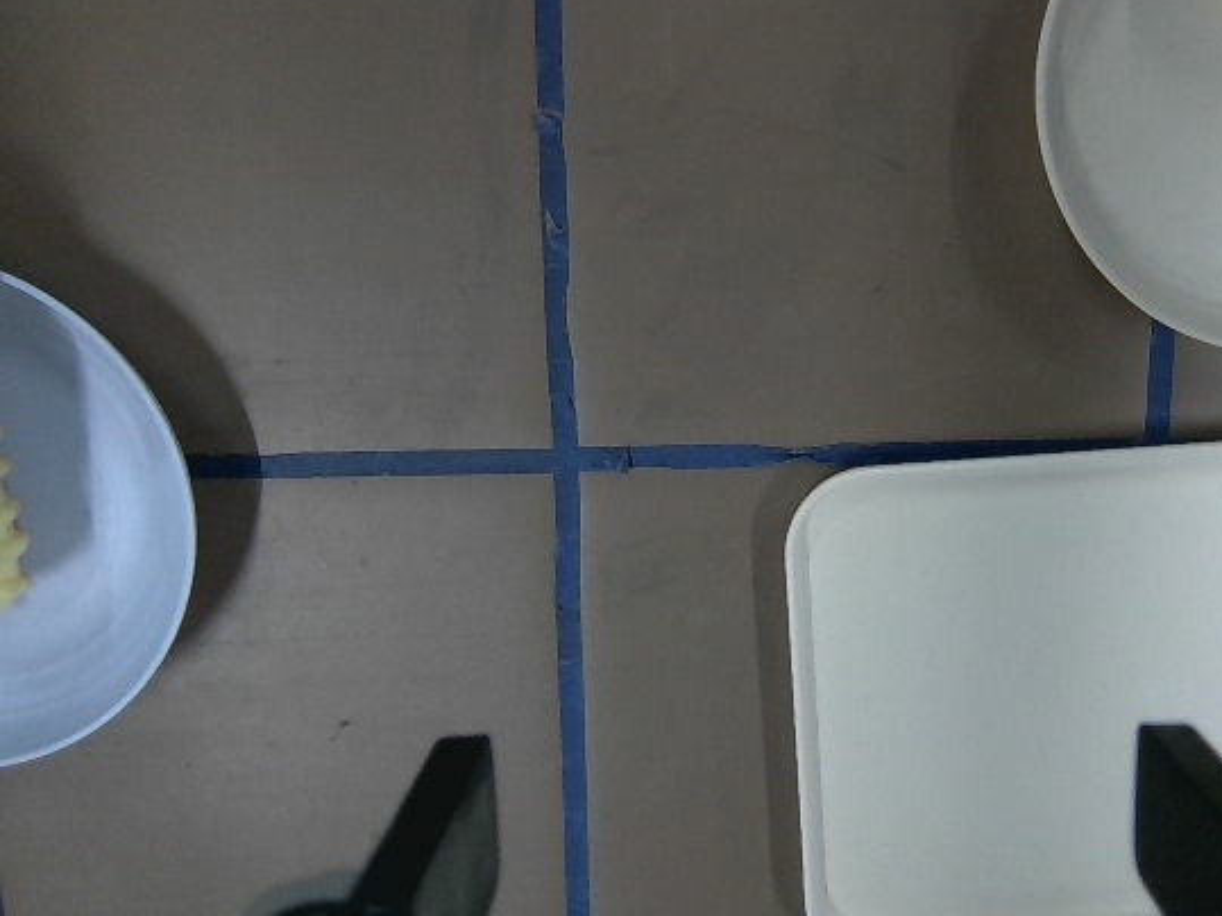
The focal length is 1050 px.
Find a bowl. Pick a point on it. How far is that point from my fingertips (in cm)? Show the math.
Where the fingertips would meet: at (807, 751), depth ≈ 16.0 cm
Bowl: at (98, 484), depth ≈ 40.9 cm
Forward = object depth - fingertip depth = 40.9 - 16.0 = 24.9 cm
Right of the fingertips ≈ -25.8 cm
Down from the fingertips ≈ -1.4 cm
Distance = √(forward² + right² + down²) = √(24.9² + (-25.8)² + (-1.4)²) = 35.9 cm
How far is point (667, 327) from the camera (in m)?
0.412
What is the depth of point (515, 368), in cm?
41.2
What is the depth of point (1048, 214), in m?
0.411
